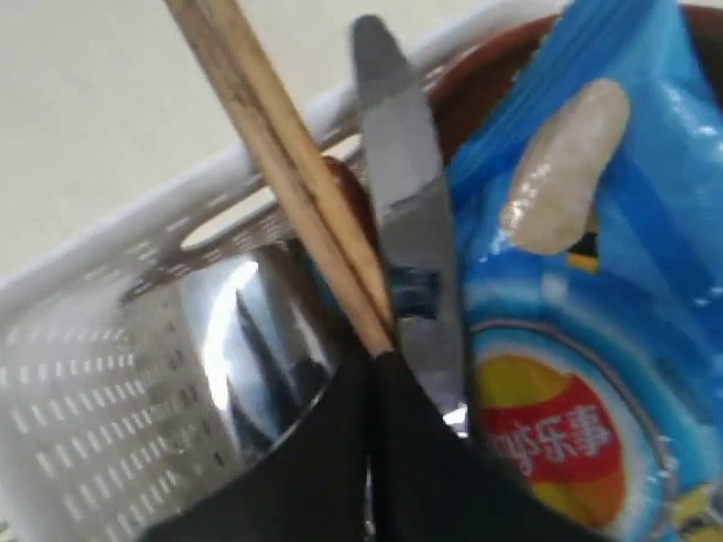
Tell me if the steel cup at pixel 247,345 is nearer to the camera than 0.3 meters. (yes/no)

yes

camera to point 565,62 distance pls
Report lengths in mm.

~103 millimeters

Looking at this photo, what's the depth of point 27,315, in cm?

~11.4 centimeters

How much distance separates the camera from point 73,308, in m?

~0.127 meters

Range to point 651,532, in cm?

~11.1 centimeters

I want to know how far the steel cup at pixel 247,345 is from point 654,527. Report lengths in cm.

~8.8 centimeters

